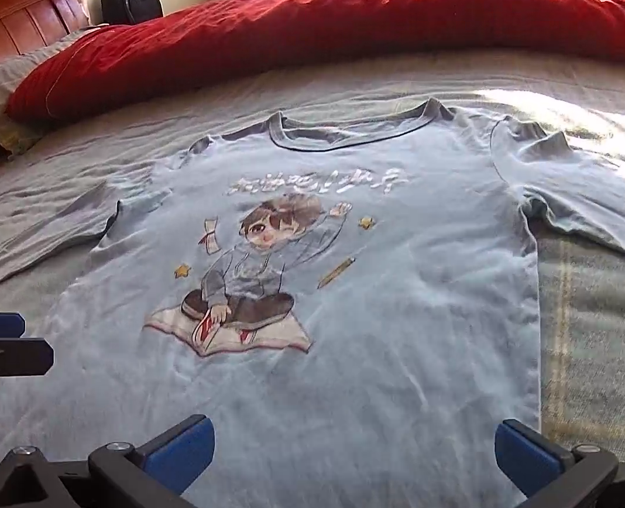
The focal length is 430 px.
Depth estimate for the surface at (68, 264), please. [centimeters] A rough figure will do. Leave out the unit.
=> 39
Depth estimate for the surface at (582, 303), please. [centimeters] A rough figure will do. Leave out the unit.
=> 21
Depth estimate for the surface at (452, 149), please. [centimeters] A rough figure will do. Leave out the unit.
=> 36
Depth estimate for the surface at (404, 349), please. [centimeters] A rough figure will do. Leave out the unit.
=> 21
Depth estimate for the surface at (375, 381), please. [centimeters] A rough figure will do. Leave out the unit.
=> 20
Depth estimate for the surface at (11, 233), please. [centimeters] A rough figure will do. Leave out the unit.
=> 52
